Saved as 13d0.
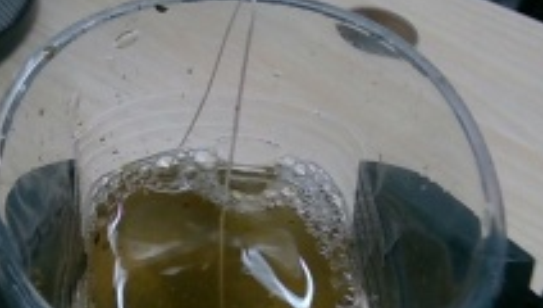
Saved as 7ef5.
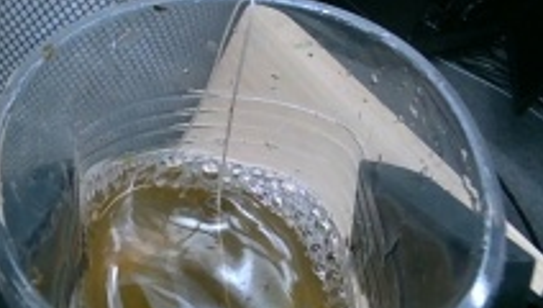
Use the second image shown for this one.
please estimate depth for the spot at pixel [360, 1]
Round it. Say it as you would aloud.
one hundred eighty-four centimetres
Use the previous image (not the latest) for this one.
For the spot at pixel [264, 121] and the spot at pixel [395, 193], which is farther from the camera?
the spot at pixel [264, 121]
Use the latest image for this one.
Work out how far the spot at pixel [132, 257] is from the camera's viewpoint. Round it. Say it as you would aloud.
fifteen centimetres
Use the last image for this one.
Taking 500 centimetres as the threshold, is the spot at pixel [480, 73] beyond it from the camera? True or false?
false
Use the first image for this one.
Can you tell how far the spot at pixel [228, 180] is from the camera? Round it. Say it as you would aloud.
fifteen centimetres
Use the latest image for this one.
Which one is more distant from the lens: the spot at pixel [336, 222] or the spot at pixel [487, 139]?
the spot at pixel [487, 139]
